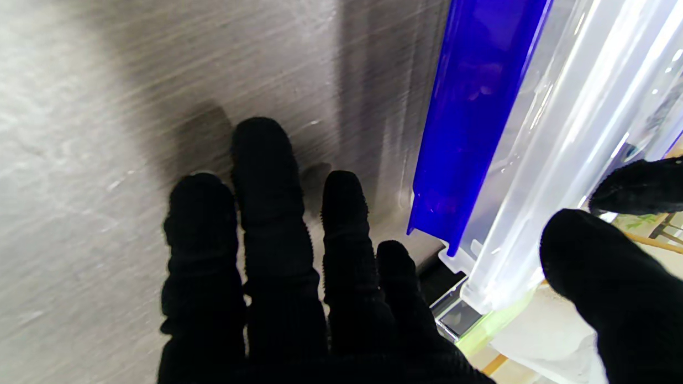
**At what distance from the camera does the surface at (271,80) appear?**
It's about 9.9 cm away.

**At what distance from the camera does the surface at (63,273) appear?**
It's about 9.7 cm away.

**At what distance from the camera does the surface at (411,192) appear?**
It's about 18.3 cm away.

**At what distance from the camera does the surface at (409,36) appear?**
It's about 11.8 cm away.

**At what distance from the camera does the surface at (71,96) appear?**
It's about 7.4 cm away.

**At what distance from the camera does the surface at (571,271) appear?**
It's about 8.0 cm away.

